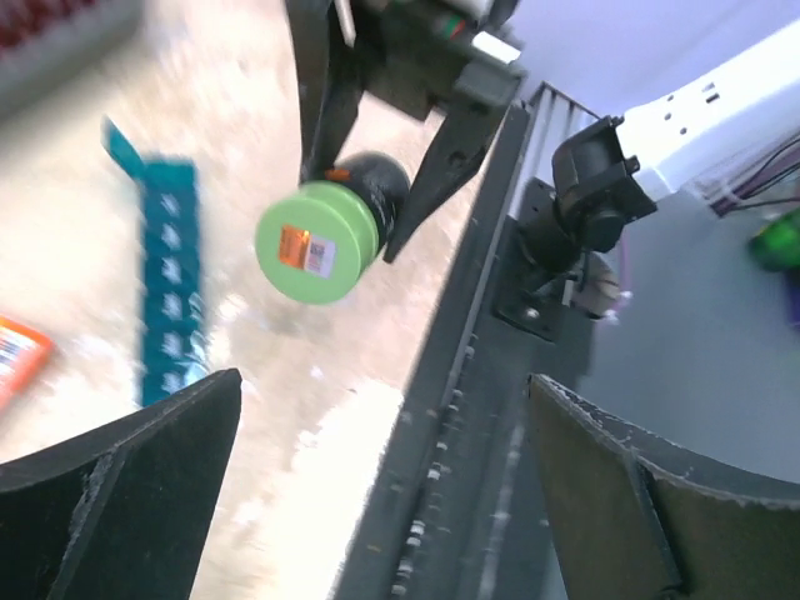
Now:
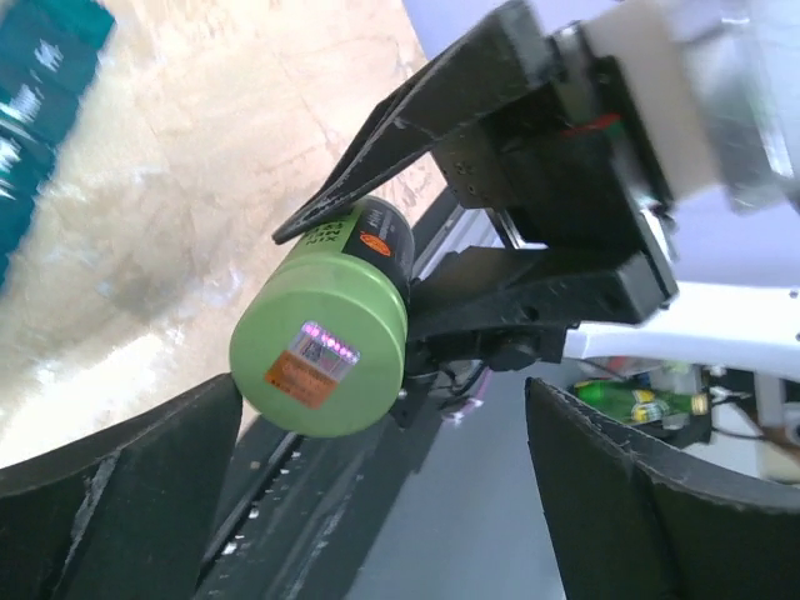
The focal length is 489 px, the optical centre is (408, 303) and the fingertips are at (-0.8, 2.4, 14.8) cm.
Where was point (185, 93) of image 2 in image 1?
[255, 179]
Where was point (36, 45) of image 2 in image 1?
[160, 198]
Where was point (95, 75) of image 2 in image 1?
[198, 200]
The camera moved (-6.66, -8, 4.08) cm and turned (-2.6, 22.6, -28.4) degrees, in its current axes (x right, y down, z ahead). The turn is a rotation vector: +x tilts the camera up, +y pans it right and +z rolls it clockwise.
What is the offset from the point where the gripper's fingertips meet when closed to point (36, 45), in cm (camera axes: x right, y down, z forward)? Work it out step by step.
Same point in image 1: (160, 198)
Lens distortion: small
Without the rotation = (160, 198) rotated by (2.6, -22.6, 28.4) degrees = (-30, -63)
Parallax in y = -63 - 45 = -108 px
Pixels from centre = -63 - 303 = -366 px
Depth = (focal length · move down - pixels from centre · move ahead) / parallax = (489 · (-8) - (-366) · 4.08) / (-108) = (-3912 - (-1493.28)) / (-108) = -2418.72 / (-108) = 22.4 cm
Right of the camera ≈ -17.2 cm
Down from the camera ≈ -12.0 cm
Offset = (right, down, depth) - fingertips = (-17.2, -12.0, 22.4) - (-0.8, 2.4, 14.8) = (-16.4, -14.4, 7.6) cm
Between the fingers? no
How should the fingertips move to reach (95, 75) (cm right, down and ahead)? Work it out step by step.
Same point in image 1: (198, 200)
Lens distortion: small
Without the rotation = (198, 200) rotated by (2.6, -22.6, 28.4) degrees = (25, -25)
Parallax in y = -25 - 75 = -100 px
Pixels from centre = -25 - 303 = -328 px
Depth = (focal length · move down - pixels from centre · move ahead) / parallax = (489 · (-8) - (-328) · 4.08) / (-100) = (-3912 - (-1338.24)) / (-100) = -2573.76 / (-100) = 25.7 cm
Right of the camera ≈ -16.7 cm
Down from the camera ≈ -12.2 cm
Offset = (right, down, depth) - fingertips = (-16.7, -12.2, 25.7) - (-0.8, 2.4, 14.8) = (-15.9, -14.6, 10.9) cm
Between the fingers? no
